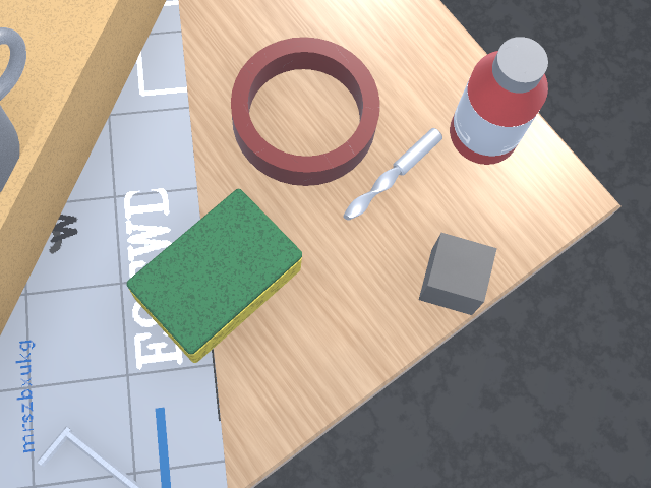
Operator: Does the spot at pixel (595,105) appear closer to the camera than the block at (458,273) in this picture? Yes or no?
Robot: no
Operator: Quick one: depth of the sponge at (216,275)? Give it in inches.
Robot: about 21.3 inches
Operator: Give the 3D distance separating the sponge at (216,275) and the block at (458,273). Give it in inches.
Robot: about 5.8 inches
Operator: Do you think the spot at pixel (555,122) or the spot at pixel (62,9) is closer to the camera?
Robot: the spot at pixel (62,9)
